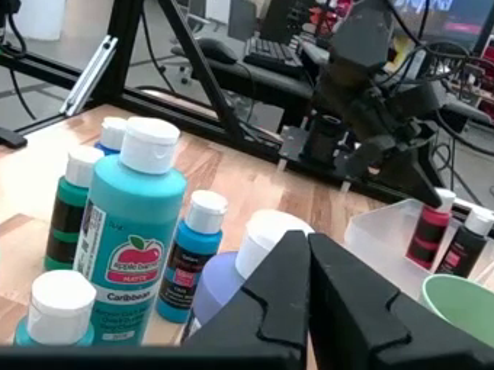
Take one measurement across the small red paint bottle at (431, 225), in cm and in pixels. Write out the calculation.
True size ≈ 9.1 cm
Endpoints: (418, 263), (445, 189)
Size in pixels = √((445 − 418)² + (263 − 189)²) = 79 px
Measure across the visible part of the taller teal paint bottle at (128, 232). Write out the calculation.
True size ≈ 4.6 cm
Endpoints: (84, 222), (170, 242)
Size in pixels = √((170 − 84)² + (242 − 222)²) = 88 px
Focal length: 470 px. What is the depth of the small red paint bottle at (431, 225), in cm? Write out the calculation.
Depth = focal length × true size / size in pixels = 470 × 9.1 / 79 = 54.1 cm
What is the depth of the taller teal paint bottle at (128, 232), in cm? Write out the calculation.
Depth = focal length × true size / size in pixels = 470 × 4.6 / 88 = 24.6 cm
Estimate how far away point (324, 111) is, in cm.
74.0
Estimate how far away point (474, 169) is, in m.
4.414
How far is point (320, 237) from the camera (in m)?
0.101
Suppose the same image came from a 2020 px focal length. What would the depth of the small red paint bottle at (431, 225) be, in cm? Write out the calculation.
Depth = focal length × true size / size in pixels = 2020 × 9.1 / 79 = 232.7 cm
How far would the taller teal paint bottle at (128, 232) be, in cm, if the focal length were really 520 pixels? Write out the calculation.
Depth = focal length × true size / size in pixels = 520 × 4.6 / 88 = 27.2 cm
